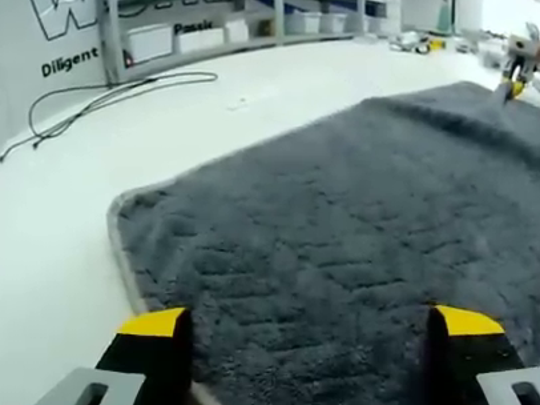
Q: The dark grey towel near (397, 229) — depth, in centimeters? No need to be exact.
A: 16 cm
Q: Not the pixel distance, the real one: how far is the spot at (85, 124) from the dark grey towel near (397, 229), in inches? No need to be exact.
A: 22 in
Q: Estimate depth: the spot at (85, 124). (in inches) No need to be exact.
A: 18 in
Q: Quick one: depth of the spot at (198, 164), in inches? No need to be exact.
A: 10 in
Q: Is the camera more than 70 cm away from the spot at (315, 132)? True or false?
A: false
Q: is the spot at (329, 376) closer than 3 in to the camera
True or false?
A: false
